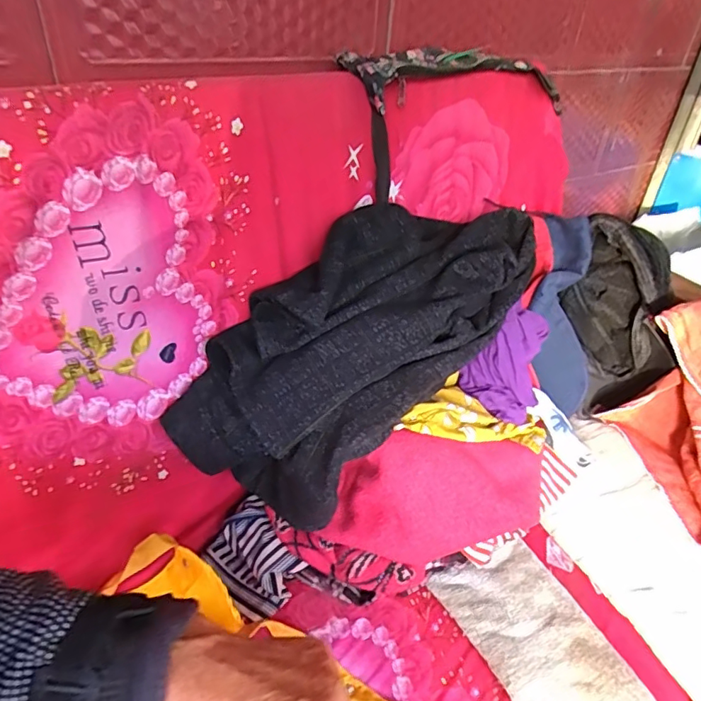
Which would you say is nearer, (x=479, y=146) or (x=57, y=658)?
(x=57, y=658)

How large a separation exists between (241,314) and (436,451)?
25.5cm

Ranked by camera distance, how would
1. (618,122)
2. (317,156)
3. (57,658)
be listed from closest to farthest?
(57,658), (317,156), (618,122)

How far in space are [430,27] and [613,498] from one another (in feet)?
2.175

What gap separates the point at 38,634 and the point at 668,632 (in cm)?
56.7

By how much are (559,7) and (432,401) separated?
71.4 centimetres

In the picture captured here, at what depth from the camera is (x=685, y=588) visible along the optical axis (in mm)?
529

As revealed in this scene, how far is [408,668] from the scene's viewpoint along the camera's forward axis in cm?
50.9

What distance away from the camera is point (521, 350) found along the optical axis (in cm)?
59.1

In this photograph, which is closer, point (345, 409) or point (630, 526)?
point (345, 409)

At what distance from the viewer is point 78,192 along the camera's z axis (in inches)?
17.33

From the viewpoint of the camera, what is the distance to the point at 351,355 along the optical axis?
53.0cm

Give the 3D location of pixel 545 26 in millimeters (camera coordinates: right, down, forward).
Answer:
(315, -523, 825)

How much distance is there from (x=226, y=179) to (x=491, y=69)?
1.323ft

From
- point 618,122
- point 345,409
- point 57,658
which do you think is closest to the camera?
point 57,658

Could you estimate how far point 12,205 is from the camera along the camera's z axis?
1.354 ft

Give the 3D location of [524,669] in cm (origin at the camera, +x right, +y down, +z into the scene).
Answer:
(16.5, 30.3, 48.7)

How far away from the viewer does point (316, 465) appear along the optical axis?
50.3cm

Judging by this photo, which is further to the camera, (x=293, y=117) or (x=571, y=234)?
(x=571, y=234)

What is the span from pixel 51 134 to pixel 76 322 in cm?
15.9

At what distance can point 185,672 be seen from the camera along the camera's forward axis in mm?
279

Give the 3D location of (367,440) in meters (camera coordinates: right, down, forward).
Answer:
(0.017, 0.086, 0.490)

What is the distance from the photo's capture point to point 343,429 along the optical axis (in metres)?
0.496
